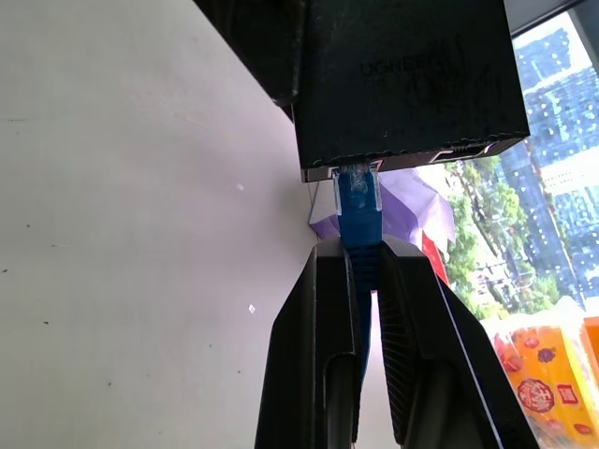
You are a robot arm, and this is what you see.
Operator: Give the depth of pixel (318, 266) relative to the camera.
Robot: 81 mm
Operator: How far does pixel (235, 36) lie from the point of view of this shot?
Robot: 67 mm
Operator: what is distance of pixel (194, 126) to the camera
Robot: 279 mm
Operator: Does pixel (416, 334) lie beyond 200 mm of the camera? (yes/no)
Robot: no
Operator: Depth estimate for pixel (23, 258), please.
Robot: 157 mm
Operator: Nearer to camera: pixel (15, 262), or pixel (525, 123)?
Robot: pixel (525, 123)
